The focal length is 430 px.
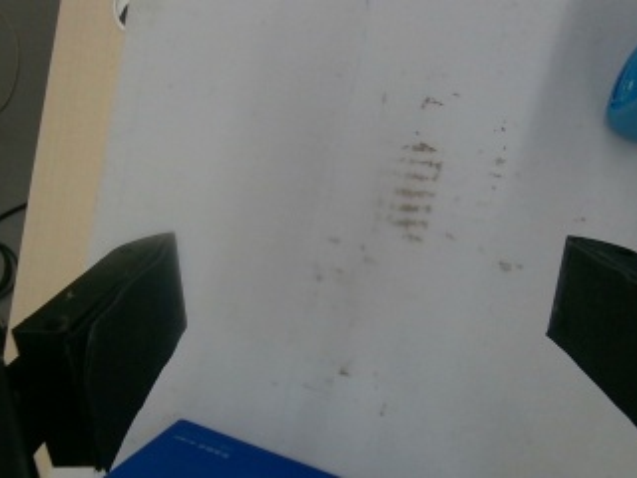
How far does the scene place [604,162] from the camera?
29.0cm

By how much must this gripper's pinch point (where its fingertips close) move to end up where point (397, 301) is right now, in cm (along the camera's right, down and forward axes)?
(4.8, 4.0, 21.1)

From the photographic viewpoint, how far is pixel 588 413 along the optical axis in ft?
0.98

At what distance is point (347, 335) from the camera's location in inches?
13.15

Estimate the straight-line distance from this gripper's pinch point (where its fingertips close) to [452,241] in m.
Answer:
0.22

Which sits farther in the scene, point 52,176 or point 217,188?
point 52,176

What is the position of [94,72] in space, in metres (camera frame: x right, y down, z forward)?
(-0.202, -0.150, 0.390)

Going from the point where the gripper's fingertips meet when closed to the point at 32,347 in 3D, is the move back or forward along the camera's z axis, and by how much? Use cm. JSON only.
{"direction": "back", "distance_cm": 5.3}

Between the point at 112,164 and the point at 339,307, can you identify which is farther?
the point at 112,164

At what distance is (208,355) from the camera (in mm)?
361

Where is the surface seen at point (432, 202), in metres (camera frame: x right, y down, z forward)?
(0.084, -0.027, 0.316)

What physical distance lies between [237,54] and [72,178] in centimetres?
19.3

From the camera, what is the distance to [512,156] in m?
0.30

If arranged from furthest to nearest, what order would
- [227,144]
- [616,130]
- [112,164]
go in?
[112,164], [227,144], [616,130]

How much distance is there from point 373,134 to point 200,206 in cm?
15.1

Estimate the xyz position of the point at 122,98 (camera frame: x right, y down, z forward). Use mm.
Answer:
(-167, -119, 368)

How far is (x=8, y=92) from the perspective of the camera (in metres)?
1.18

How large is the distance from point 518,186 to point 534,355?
4.77 inches

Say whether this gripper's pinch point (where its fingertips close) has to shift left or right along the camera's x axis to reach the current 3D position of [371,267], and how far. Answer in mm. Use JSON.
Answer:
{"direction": "right", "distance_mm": 29}

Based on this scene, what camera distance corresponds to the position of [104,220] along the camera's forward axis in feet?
1.24

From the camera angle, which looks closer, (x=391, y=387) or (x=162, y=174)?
(x=391, y=387)

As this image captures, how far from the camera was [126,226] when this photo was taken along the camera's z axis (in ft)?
1.22

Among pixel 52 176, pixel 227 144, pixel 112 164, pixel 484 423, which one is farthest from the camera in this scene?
pixel 52 176

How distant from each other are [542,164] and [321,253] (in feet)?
0.56

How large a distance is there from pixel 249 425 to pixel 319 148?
9.09 inches

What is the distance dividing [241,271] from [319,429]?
139 mm

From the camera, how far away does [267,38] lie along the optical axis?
1.108ft
